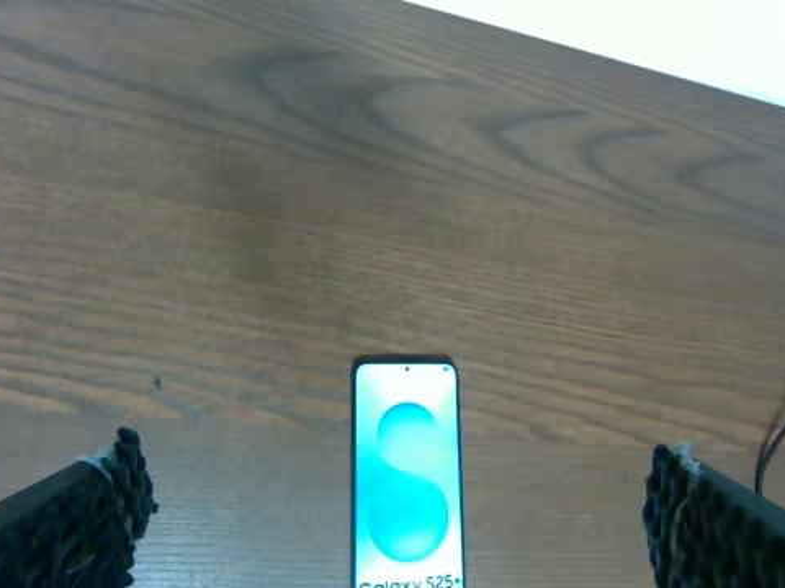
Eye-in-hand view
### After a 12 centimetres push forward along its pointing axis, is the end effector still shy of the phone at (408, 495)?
Yes

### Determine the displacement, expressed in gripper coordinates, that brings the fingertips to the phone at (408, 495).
Right: 0.3 centimetres, down: 20.1 centimetres, forward: 18.5 centimetres

